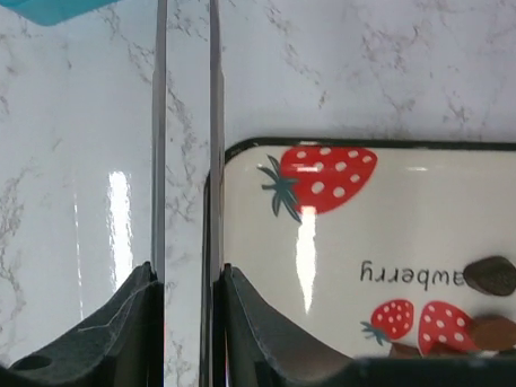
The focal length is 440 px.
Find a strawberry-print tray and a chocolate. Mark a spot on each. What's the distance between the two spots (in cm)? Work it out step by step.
Strawberry-print tray: pixel (355, 236), depth ≈ 34.5 cm
Chocolate: pixel (492, 275), depth ≈ 32.1 cm
Offset in the image plane ≈ 9.7 cm
Depth offset = 34.5 − 32.1 = 2.4 cm
Straight-line distance = √(offset in the image plane² + depth offset²) = √(9.7² + 2.4²) = 10.0 cm
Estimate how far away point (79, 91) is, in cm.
36.4
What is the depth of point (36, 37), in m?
0.363
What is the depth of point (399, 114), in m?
0.329
